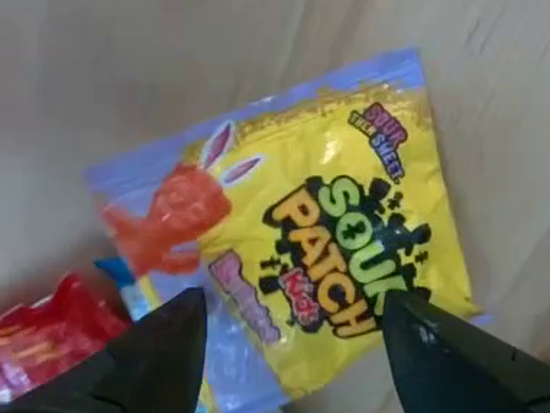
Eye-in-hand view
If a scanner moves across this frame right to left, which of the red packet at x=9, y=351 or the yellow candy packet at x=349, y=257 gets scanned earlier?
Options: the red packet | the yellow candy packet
the yellow candy packet
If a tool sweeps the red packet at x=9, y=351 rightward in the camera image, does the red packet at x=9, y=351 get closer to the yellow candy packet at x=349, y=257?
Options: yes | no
yes
